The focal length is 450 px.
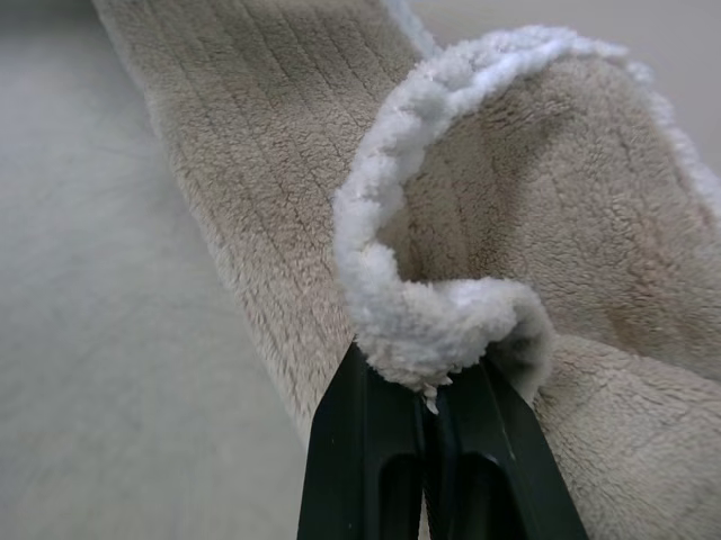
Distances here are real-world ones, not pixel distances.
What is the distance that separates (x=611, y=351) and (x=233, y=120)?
115mm

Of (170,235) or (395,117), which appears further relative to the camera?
(170,235)

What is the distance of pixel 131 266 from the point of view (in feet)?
0.46

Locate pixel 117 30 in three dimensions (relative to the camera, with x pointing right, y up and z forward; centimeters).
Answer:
(-8.2, 8.2, 15.1)

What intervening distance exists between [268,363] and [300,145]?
0.06 meters

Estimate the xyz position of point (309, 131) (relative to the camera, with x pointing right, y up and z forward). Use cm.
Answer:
(-1.4, 4.1, 13.1)

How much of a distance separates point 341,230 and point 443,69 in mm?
30

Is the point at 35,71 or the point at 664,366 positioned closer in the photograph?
the point at 664,366

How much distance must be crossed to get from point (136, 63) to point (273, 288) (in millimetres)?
94

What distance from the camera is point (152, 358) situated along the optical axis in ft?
0.43

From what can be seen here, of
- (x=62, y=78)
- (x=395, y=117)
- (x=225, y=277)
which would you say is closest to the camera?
(x=395, y=117)

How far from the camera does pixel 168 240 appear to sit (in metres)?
0.14

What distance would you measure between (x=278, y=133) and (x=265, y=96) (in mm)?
17

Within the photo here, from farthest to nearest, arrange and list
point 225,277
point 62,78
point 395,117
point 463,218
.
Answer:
1. point 62,78
2. point 225,277
3. point 463,218
4. point 395,117

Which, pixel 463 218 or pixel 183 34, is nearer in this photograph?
pixel 463 218

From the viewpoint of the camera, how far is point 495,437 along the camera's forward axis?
0.06 meters

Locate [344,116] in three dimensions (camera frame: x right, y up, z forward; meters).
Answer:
(-0.003, 0.047, 0.136)

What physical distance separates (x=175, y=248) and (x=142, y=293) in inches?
0.67

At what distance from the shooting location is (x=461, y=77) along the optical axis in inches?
2.65

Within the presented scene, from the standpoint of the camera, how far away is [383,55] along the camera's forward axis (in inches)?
6.02

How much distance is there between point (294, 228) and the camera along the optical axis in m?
0.12

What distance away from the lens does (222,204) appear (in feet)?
0.40

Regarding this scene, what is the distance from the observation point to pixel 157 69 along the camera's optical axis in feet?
0.47
